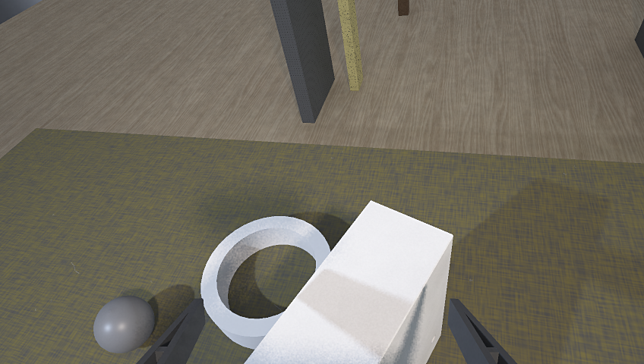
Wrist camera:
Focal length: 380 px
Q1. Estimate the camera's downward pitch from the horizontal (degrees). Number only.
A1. 45

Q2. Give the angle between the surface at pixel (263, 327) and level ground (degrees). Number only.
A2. 0

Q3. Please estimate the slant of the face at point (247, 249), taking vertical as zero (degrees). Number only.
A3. 0

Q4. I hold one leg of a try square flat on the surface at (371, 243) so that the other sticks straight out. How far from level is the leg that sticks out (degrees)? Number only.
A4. 90

